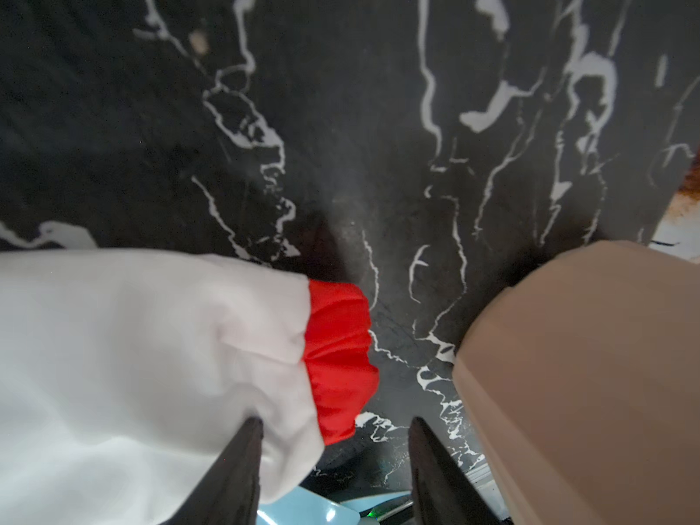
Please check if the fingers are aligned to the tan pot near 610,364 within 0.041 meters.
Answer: No.
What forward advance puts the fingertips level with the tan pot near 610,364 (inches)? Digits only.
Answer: 0.4
